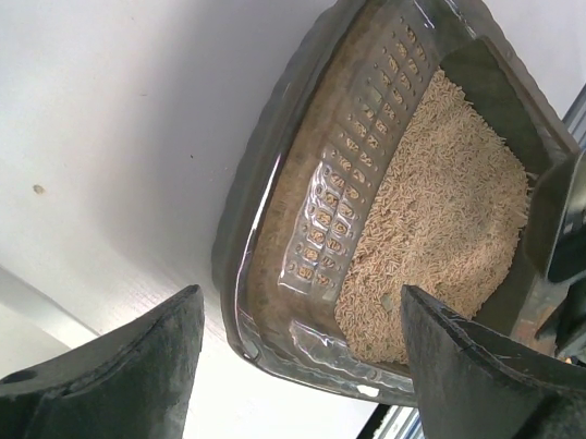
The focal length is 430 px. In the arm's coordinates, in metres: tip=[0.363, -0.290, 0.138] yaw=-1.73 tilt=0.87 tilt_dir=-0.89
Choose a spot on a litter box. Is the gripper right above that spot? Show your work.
Litter box: pixel (345, 97)
Going straight down, the gripper lands at: (169, 230)
Offset right in the image ~ 0.069 m
Offset up in the image ~ 0.071 m
Image right, in the arm's axes = (cos(yaw), sin(yaw)) = (cos(-1.73), sin(-1.73)) = (-0.159, -0.987)
Image up, in the arm's axes = (-sin(yaw), cos(yaw)) = (0.987, -0.159)
Move = offset right * image right + offset up * image up = 0.069 * (-0.159, -0.987) + 0.071 * (0.987, -0.159) = (0.059, -0.079) m
Goal = tip + move = (0.363, -0.290) + (0.059, -0.079) = (0.422, -0.369) m
Distance to move = sqrt(0.059**2 + (-0.079)**2) = 0.099 m
Lined up (within 0.02 m)? 0.099 >= 0.02, so no
